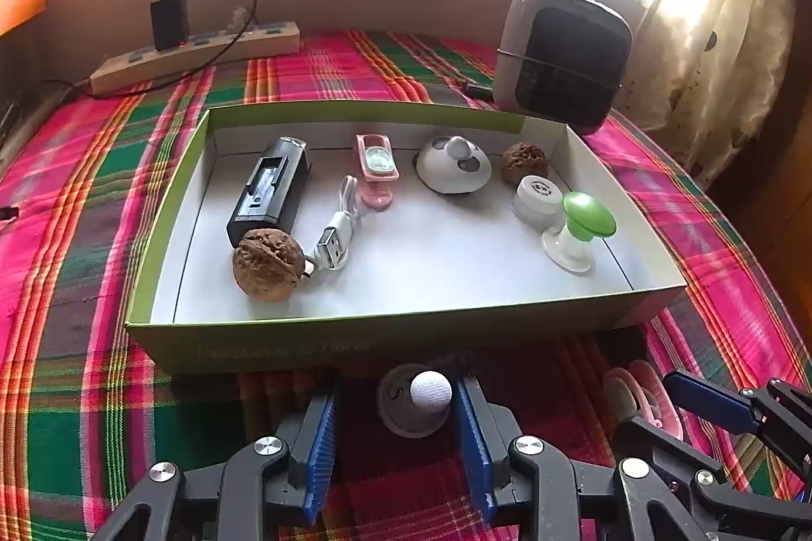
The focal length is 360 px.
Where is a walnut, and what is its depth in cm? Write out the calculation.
Location: (268, 265)
Opposite edges: (245, 293), (290, 235)
Size in pixels = √((290 − 245)² + (293 − 235)²) = 73 px
Real size ≈ 2.8 cm
Depth = focal length × real size / size in pixels = 360 × 2.8 / 73 = 13.8 cm
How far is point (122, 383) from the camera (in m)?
0.110
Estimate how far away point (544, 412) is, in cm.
13.1
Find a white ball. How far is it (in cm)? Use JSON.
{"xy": [418, 402], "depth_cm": 10.1}
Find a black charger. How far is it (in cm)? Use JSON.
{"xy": [170, 17], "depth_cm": 25.4}
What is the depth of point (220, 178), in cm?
18.3
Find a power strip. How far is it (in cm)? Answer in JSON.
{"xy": [195, 57], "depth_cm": 28.8}
